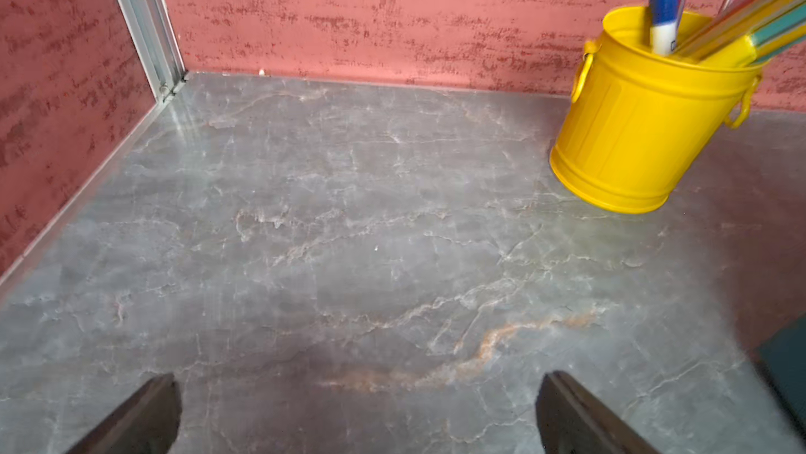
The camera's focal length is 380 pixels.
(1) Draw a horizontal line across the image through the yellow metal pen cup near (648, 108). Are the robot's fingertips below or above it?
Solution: Below.
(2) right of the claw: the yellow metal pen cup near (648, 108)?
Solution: Yes.
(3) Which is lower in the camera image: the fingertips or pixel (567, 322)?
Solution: The fingertips.
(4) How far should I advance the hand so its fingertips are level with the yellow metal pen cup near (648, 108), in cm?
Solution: Roughly 17 cm.
